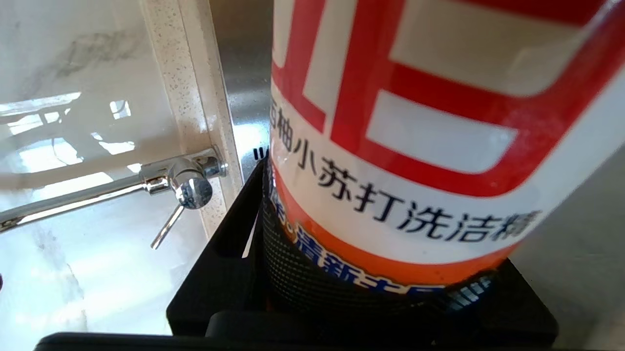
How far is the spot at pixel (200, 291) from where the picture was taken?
About 7.6 cm from the camera.

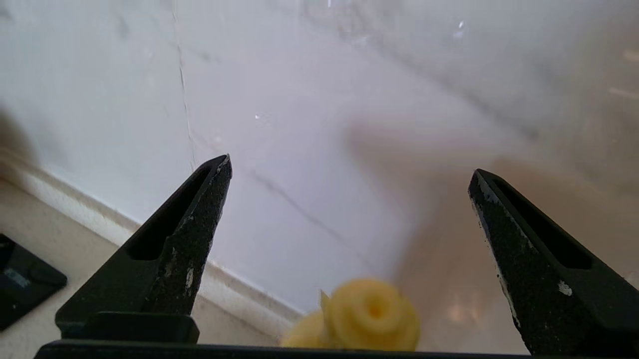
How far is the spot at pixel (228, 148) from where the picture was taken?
About 23.5 cm from the camera.

